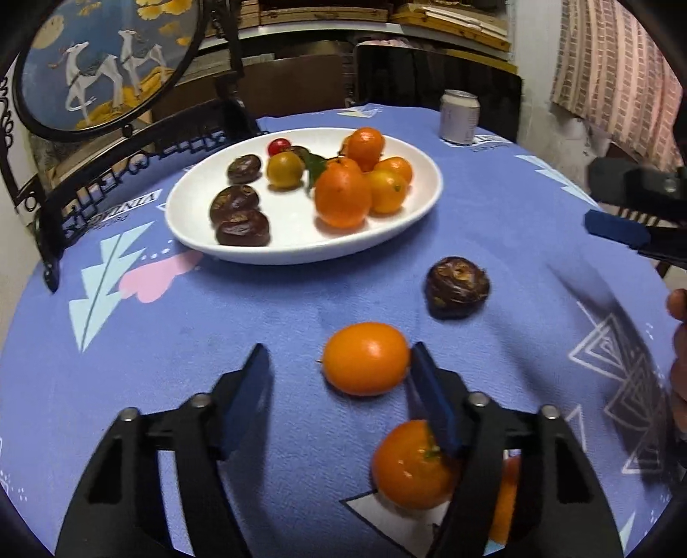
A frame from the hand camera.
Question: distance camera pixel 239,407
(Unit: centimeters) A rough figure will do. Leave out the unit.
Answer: 8

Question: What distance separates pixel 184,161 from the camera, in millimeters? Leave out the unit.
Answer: 334

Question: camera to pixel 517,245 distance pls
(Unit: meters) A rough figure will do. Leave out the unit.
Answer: 0.19

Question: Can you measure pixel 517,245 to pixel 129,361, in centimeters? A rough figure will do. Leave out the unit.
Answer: 32

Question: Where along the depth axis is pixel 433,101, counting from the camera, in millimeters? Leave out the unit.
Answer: 1763

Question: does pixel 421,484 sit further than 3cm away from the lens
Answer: yep

